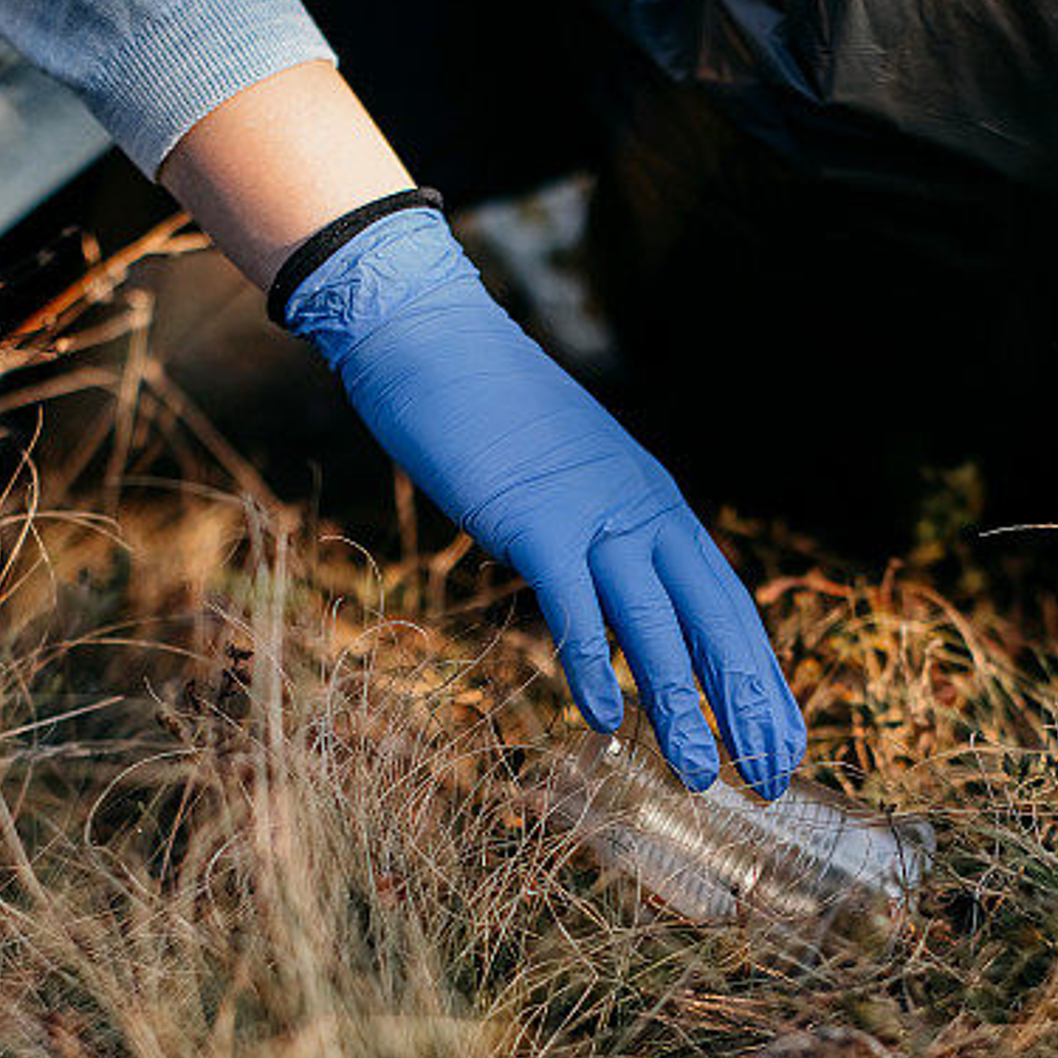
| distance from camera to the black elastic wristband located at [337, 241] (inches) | 23.4 |
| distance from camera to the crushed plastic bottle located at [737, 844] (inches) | 24.3 |
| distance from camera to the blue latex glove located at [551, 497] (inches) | 23.4 |
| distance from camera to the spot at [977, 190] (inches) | 24.5 |
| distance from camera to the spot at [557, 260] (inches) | 28.6 |
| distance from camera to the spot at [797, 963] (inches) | 22.2 |
